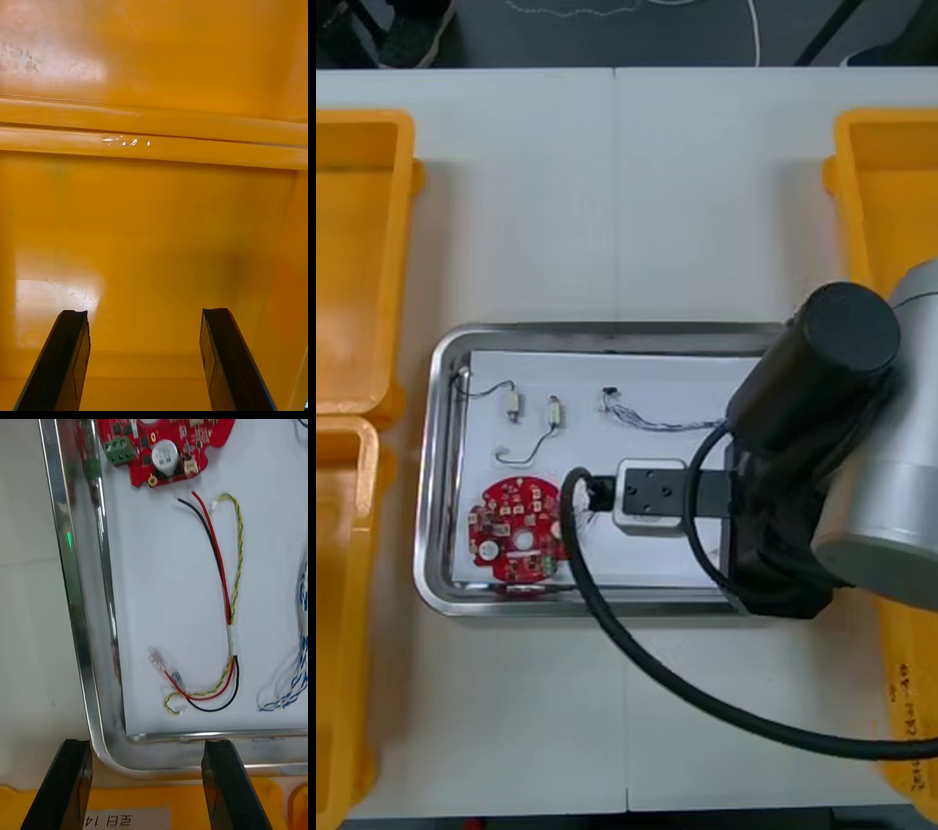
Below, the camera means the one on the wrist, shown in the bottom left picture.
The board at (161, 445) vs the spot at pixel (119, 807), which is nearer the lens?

The board at (161, 445).

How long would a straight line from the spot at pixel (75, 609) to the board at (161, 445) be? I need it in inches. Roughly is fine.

4 inches.

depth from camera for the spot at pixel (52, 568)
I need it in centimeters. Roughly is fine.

19 centimeters.

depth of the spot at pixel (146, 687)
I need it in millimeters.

211 millimeters.

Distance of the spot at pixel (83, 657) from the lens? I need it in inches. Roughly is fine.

7 inches.

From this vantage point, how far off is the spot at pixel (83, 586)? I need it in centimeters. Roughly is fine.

17 centimeters.

